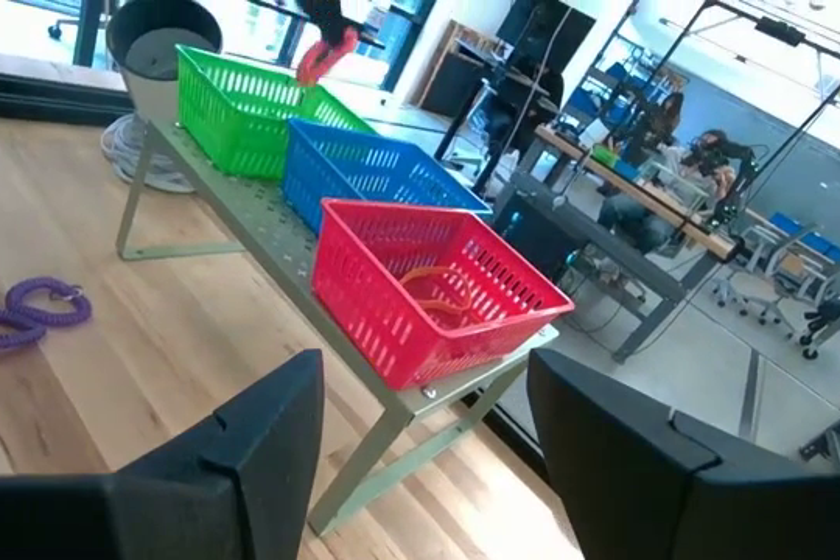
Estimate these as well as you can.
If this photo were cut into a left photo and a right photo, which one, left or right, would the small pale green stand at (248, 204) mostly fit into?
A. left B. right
A
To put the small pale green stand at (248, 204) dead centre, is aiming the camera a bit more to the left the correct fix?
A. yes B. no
A
